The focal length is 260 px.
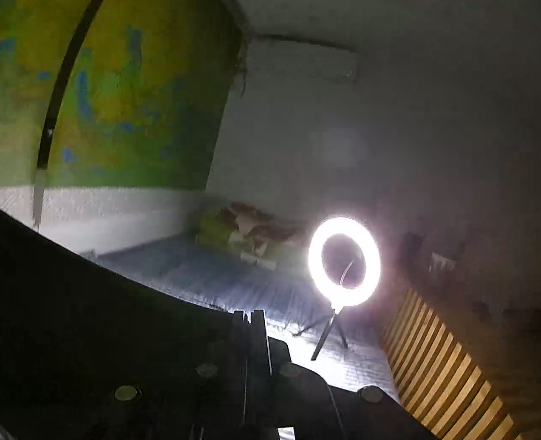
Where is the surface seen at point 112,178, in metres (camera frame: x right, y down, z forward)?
(-0.762, -0.220, 1.122)

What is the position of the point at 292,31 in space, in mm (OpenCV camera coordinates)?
(200, -1425, 1627)

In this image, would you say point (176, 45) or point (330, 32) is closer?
point (176, 45)

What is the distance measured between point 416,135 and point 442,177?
0.31 meters

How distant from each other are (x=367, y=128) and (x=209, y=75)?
107.9cm

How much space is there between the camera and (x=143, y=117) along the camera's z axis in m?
1.18

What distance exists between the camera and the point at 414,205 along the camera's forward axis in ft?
4.86

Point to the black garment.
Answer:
(48,295)

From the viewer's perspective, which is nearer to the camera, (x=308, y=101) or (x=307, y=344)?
(x=307, y=344)

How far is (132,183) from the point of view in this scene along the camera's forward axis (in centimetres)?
126.1

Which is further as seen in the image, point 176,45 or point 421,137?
point 421,137

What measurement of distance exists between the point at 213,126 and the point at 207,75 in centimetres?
37.3

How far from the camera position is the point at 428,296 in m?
0.78

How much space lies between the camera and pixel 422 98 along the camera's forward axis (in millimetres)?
1456

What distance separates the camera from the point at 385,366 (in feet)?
2.40

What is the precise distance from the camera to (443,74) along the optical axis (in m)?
1.39

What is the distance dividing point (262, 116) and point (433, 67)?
1.35 m

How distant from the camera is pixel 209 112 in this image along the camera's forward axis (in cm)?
166.6
